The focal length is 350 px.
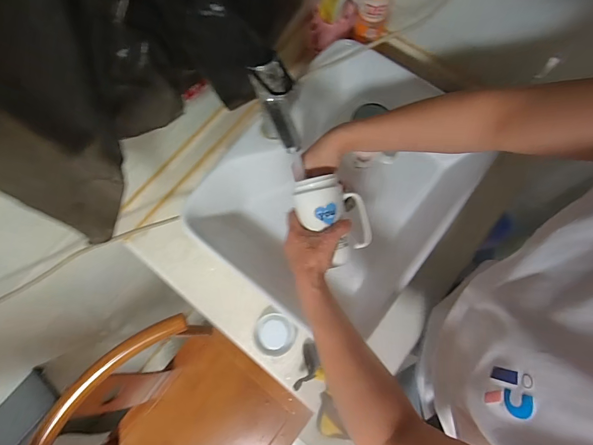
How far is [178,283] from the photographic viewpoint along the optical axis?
698 mm

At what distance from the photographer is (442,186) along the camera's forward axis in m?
0.676

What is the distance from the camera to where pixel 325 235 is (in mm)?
485

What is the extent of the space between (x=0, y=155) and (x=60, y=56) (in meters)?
0.119

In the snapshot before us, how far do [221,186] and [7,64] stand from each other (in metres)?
0.347

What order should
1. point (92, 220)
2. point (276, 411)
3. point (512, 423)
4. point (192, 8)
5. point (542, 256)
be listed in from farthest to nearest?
point (276, 411) > point (92, 220) > point (192, 8) > point (542, 256) > point (512, 423)

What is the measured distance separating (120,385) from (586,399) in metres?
0.834

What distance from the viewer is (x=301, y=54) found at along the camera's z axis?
2.798 feet

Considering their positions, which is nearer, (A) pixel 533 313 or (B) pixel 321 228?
(A) pixel 533 313

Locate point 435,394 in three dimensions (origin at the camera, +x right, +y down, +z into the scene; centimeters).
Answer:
(18.3, 22.6, 46.5)

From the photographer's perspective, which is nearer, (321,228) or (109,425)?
(321,228)

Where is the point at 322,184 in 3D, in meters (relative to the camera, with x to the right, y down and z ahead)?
(0.037, -0.054, 0.505)

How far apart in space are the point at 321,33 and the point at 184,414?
994 mm

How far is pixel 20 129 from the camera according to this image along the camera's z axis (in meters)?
0.373

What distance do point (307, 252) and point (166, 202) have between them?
37.7 cm

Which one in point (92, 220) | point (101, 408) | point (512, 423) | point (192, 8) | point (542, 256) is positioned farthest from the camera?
point (101, 408)

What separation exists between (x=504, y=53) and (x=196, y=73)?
53.6 cm

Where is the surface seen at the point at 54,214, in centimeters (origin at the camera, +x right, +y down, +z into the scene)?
(-29.5, -0.9, 43.2)

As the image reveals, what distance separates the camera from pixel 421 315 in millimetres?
639

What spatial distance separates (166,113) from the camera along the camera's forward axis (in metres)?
0.538

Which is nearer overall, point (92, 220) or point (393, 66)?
point (92, 220)

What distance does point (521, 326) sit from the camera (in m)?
0.255

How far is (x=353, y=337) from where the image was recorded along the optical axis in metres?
0.432
